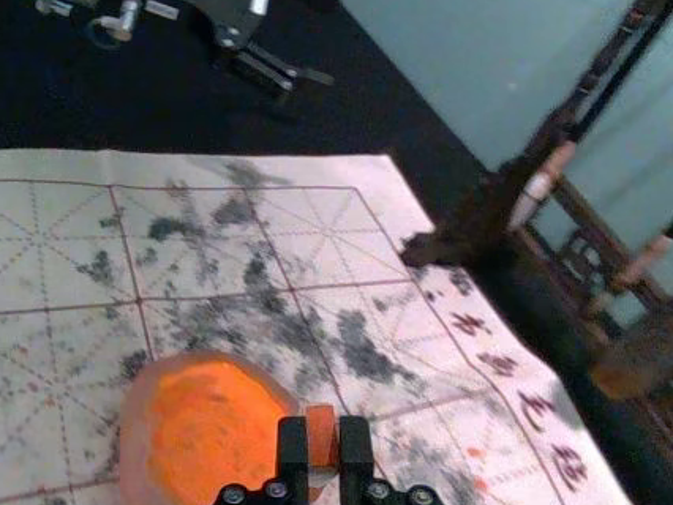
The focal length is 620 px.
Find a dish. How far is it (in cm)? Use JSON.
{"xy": [142, 493], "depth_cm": 26.4}
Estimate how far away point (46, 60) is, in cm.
50.0
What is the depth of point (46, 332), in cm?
32.3
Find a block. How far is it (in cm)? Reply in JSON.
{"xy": [321, 436], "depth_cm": 15.5}
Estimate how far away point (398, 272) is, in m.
0.444
